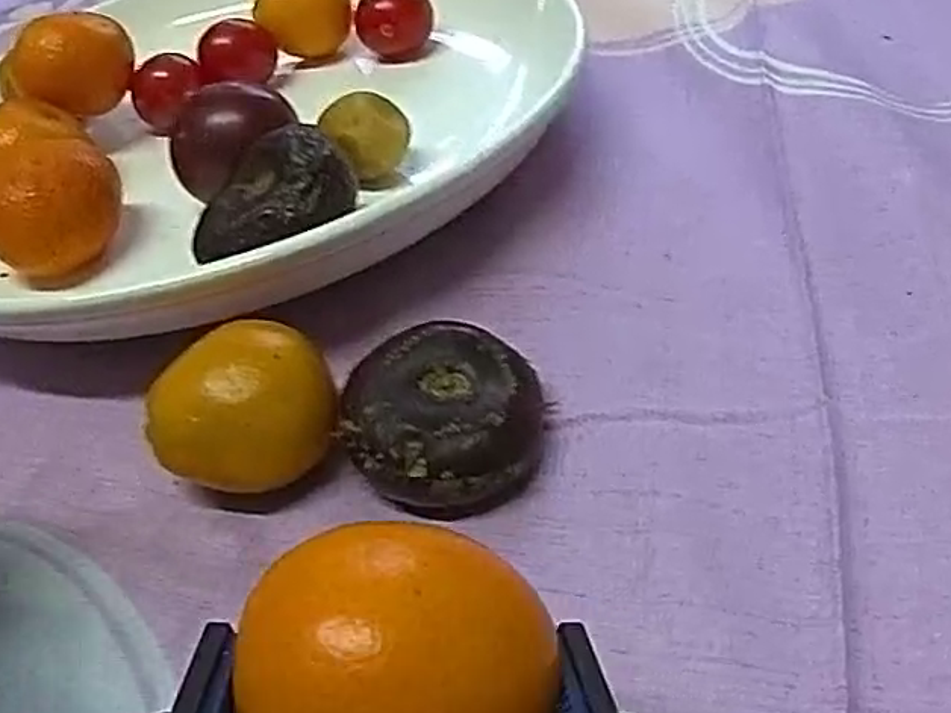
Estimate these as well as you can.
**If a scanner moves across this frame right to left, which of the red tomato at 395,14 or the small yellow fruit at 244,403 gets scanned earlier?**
The red tomato.

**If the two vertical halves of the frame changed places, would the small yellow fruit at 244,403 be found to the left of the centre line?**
No.

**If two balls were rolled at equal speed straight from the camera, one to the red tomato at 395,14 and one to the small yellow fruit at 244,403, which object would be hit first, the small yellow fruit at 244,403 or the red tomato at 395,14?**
The small yellow fruit.

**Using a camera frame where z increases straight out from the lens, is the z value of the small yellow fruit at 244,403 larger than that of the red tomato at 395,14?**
No.

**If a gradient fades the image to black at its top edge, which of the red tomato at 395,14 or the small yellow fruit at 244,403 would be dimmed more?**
The red tomato.

